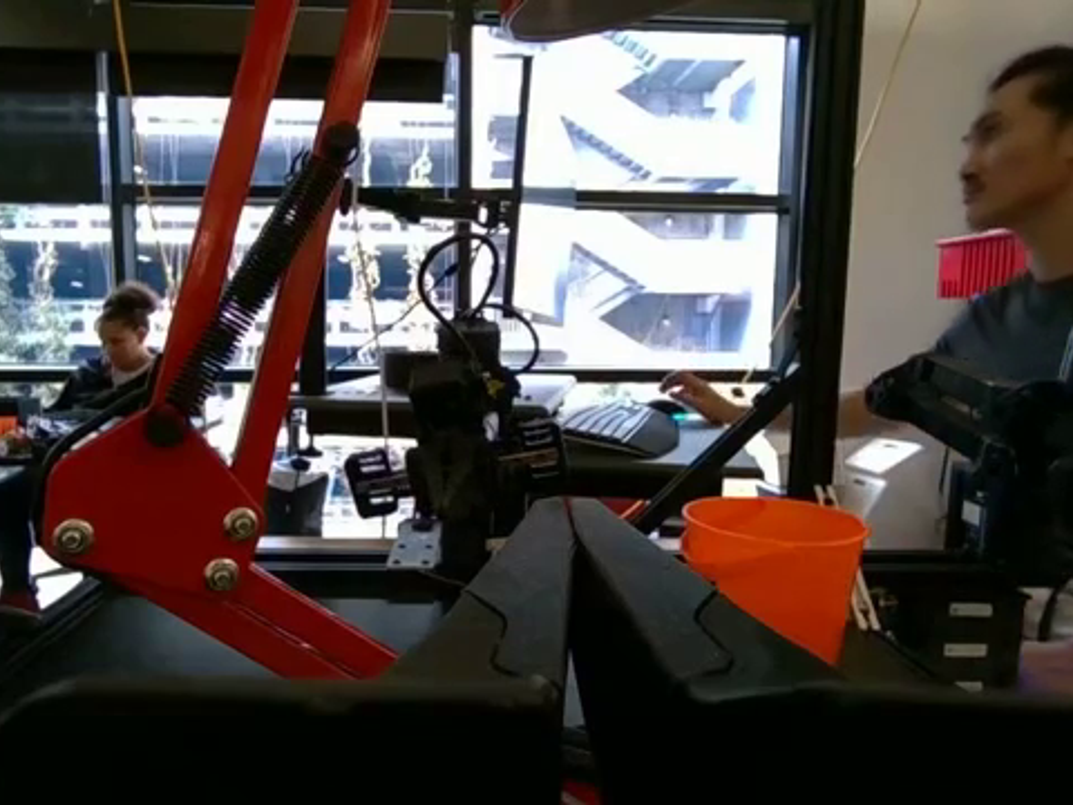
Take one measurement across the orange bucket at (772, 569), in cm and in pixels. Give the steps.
Actual span ≈ 12.9 cm
Edges: (682, 551), (852, 588)
Span in the image = √((852 − 682)² + (588 − 551)²) = 174 px
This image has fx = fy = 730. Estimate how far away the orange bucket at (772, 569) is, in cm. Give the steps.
Depth = focal length × actual span / span in the image = 730 × 12.9 / 174 = 54.1 cm
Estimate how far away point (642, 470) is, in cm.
108.9
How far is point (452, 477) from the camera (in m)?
0.567
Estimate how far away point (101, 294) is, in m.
3.309
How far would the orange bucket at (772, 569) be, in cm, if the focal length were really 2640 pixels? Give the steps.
Depth = focal length × actual span / span in the image = 2640 × 12.9 / 174 = 195.7 cm
